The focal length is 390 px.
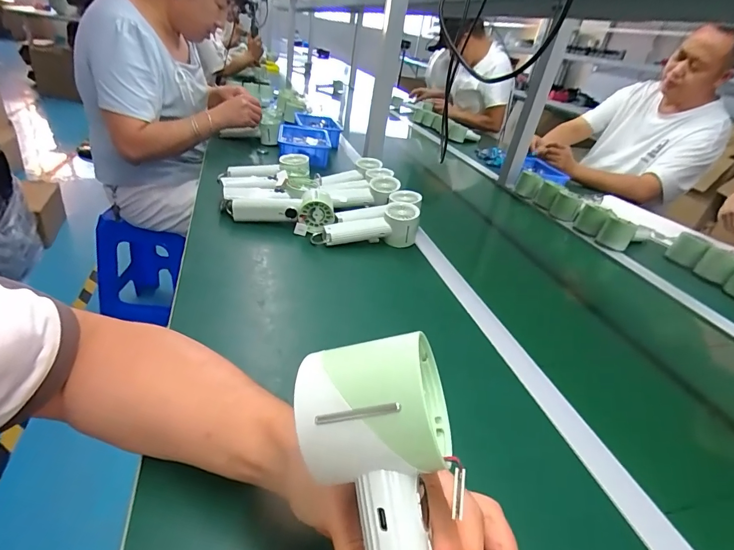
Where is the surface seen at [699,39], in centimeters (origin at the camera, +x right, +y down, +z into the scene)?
(98.7, -70.0, 116.7)

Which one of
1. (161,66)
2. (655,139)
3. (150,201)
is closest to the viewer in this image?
(161,66)

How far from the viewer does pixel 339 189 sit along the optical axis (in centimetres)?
87.7

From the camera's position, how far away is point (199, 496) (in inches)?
12.25

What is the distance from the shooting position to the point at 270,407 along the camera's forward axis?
290 millimetres

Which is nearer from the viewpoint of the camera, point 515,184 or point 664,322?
point 664,322

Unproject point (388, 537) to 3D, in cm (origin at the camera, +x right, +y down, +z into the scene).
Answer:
(0.9, 10.9, 16.3)

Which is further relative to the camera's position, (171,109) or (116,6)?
(171,109)

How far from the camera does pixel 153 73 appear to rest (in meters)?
0.920

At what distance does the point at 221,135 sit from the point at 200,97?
0.382 feet

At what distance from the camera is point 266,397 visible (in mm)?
302

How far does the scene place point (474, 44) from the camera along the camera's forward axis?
6.715ft

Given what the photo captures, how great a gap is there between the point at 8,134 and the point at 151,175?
1.671m

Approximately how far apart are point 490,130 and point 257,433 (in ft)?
7.224

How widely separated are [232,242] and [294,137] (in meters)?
0.616

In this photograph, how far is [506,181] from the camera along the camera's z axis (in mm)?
1163

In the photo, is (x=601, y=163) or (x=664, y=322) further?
(x=601, y=163)

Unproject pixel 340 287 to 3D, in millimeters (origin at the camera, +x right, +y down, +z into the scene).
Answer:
(-41, 19, 611)

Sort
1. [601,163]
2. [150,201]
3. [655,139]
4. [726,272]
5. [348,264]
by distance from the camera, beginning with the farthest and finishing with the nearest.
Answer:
1. [601,163]
2. [655,139]
3. [150,201]
4. [726,272]
5. [348,264]

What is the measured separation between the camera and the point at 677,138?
4.405 feet

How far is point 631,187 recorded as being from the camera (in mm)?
1334

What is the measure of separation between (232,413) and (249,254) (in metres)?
0.403

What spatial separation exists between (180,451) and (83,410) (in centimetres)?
8.9
